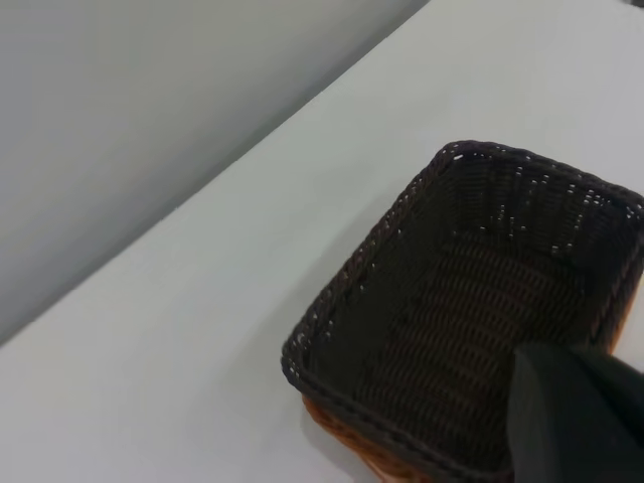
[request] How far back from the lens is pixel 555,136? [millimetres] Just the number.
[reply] 697
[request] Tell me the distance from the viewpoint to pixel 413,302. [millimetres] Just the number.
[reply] 577
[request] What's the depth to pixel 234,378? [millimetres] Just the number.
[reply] 602
